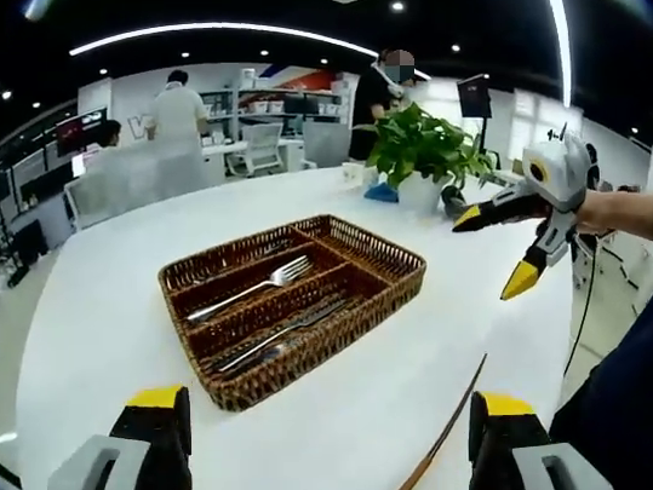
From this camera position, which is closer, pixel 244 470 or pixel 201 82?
pixel 244 470

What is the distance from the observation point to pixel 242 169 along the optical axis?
107.88 inches

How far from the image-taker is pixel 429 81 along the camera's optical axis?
4.166m

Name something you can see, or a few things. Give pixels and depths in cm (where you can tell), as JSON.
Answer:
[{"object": "fork", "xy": [252, 289], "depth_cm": 35.6}, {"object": "white counter", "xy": [78, 318]}, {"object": "thin brown stick", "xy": [418, 472], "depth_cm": 14.6}, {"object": "wicker cutlery basket", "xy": [295, 307], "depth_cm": 32.6}]

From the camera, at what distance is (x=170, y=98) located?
144.3 cm

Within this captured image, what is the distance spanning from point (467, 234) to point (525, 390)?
48.1cm

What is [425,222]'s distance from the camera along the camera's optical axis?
0.672 meters

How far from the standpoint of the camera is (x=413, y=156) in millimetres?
634

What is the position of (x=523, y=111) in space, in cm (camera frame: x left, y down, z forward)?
(-366.4, -264.6, 326.2)

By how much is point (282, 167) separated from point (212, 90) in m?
2.407

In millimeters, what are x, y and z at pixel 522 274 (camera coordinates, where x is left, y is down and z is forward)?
(-201, 25, 205)

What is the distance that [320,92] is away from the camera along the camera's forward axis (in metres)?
4.378

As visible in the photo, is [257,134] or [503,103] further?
[503,103]

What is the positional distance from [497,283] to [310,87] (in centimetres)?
516.1

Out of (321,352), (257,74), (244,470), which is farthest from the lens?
(257,74)

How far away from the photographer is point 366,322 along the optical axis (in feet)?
0.986

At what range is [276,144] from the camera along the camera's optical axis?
2648 millimetres

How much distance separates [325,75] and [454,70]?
102.59 inches
